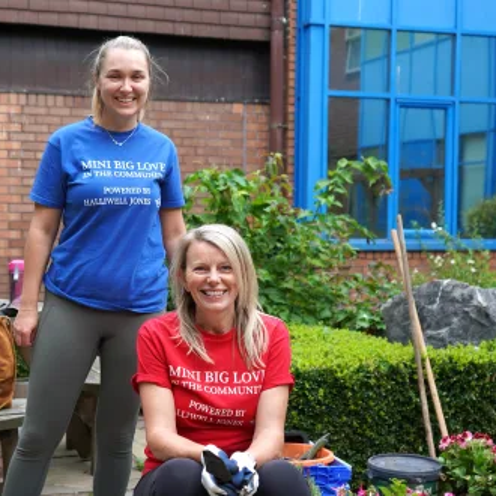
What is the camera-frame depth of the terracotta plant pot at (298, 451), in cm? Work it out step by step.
Edge pixels: (282, 454), (334, 457)
Physical size across the view ≈ 20.6 cm
Size in the image = √((334 − 282)² + (457 − 454)²) = 52 px
Focal length ≈ 960 px
Depth = focal length × physical size / size in the image = 960 × 20.6 / 52 = 380.3 cm
